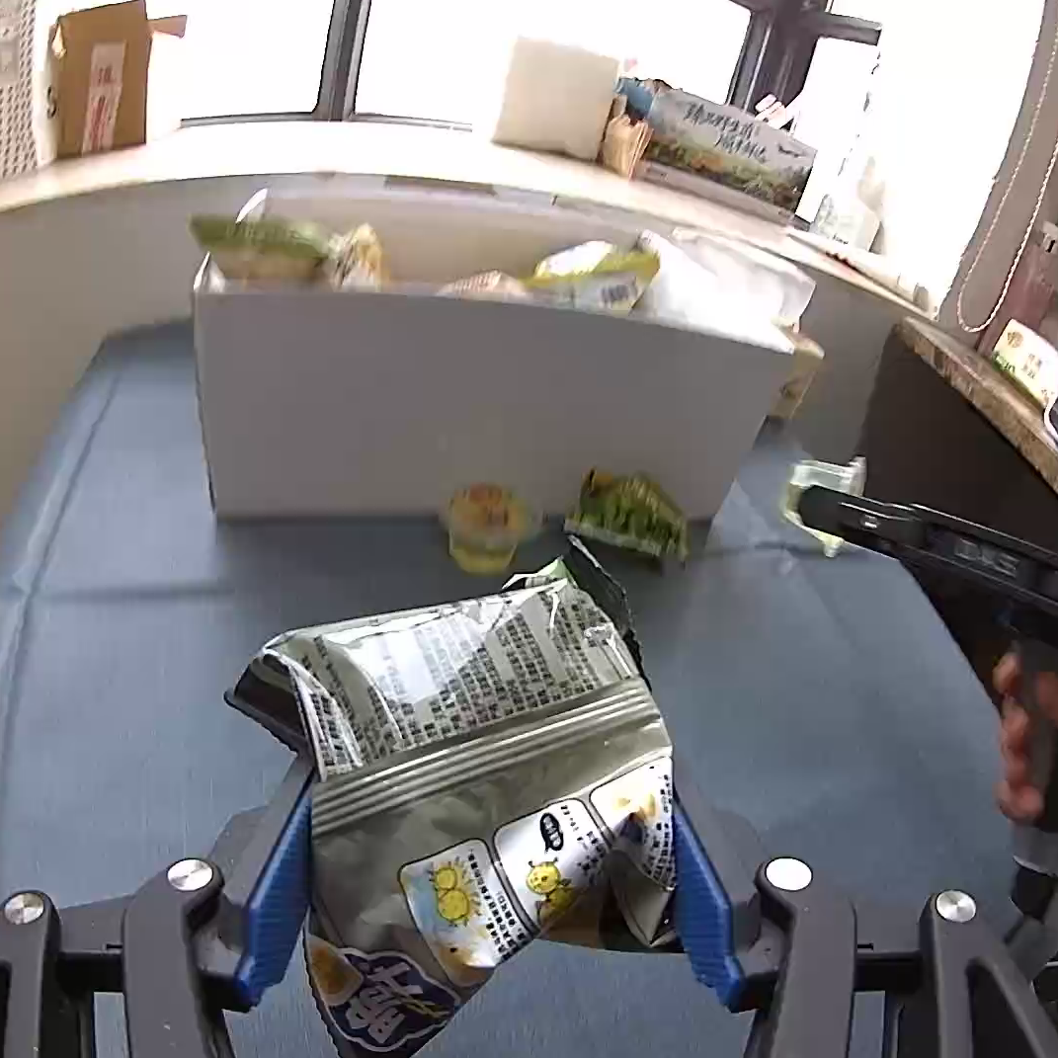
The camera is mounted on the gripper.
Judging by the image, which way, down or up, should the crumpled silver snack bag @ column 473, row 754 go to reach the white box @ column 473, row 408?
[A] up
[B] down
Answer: A
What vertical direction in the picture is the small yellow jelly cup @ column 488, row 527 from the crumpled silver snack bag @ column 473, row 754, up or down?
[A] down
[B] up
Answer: B
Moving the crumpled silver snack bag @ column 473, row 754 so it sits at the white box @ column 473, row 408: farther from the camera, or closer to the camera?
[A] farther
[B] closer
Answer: A
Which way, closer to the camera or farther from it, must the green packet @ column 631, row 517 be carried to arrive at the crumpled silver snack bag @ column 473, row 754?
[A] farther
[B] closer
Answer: B
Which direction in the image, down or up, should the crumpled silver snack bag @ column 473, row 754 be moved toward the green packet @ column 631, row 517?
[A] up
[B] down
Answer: A
